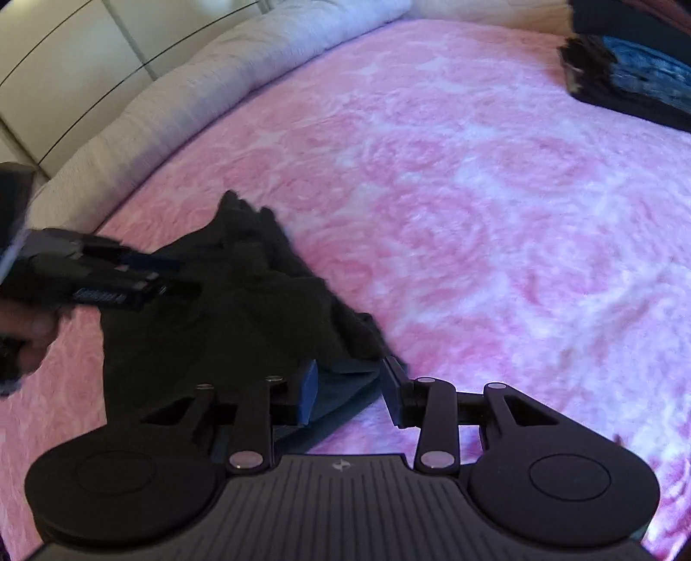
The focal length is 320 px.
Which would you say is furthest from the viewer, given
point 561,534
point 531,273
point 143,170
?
point 143,170

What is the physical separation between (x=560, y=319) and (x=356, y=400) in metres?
0.140

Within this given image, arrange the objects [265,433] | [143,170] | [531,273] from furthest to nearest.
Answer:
[143,170] → [531,273] → [265,433]

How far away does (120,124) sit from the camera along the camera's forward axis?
0.533 m

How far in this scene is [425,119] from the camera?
13.35 inches

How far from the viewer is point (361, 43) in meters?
0.602

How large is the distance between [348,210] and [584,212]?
0.697 ft

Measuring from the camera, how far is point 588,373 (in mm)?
150

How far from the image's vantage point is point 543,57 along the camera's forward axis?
0.370 meters

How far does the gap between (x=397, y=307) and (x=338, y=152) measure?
225 mm

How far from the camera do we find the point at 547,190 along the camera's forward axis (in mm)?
228

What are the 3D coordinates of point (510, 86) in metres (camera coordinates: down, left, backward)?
(-0.300, -0.240, -0.335)

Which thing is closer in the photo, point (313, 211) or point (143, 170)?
point (313, 211)

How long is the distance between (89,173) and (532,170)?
2.528 feet

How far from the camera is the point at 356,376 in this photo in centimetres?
16.6

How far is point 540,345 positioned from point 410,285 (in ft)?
0.325

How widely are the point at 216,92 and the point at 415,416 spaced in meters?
0.731

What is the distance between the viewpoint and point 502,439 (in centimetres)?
6.0

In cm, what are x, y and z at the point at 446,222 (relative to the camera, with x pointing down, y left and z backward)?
(-6.2, -8.6, -24.7)

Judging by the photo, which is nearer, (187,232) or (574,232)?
(574,232)

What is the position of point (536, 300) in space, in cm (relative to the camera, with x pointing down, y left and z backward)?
(0.0, -13.0, -18.7)

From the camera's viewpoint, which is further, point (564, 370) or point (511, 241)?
point (511, 241)

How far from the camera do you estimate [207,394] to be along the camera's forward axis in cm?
8.5
